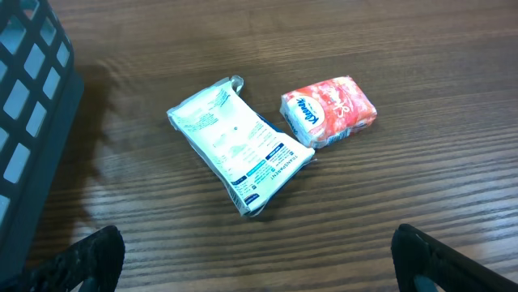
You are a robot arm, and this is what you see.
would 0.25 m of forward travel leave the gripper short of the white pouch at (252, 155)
No

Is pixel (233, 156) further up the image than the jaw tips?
Yes

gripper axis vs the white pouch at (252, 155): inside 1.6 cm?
No

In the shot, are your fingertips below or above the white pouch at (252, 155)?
Below

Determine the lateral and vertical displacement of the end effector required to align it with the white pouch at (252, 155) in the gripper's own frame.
0.005 m left, then 0.028 m down

